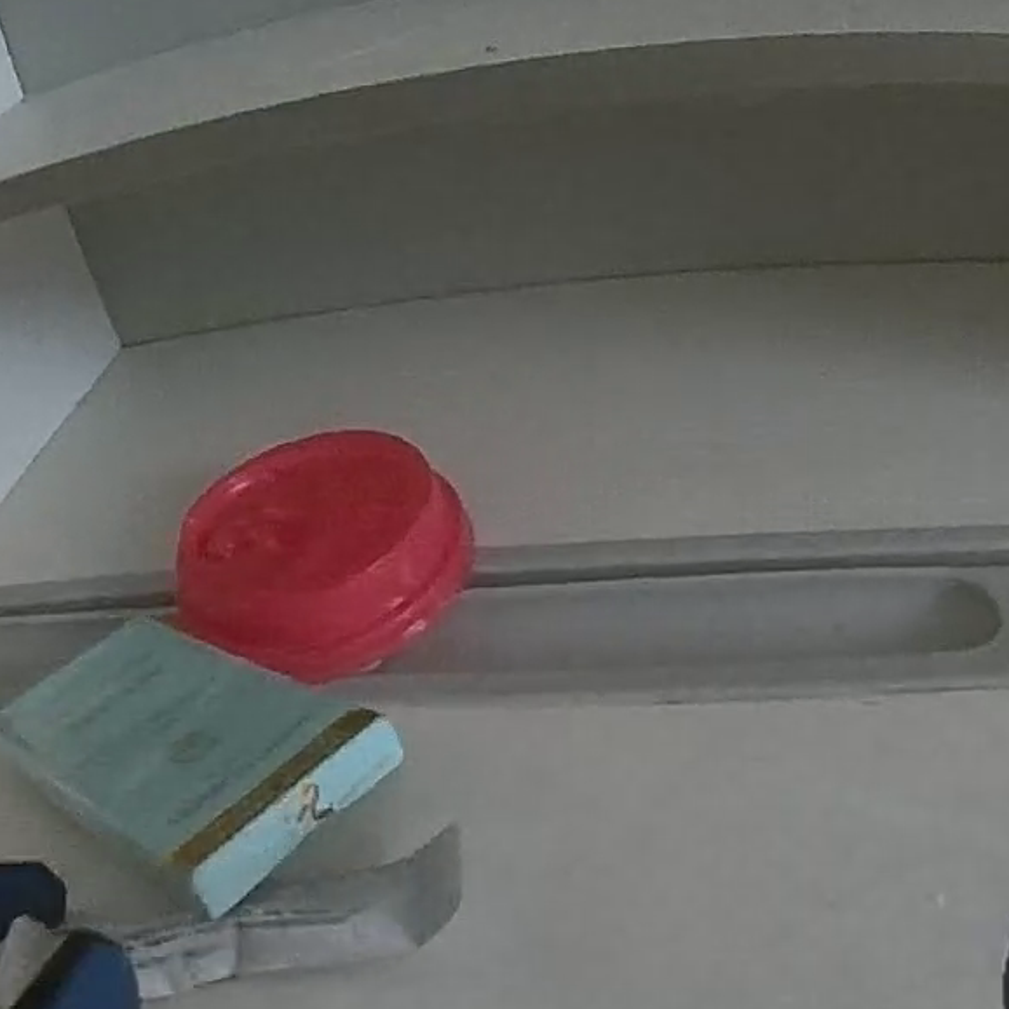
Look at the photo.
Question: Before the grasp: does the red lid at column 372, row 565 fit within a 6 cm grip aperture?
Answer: no

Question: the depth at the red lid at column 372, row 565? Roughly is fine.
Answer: 0.25 m

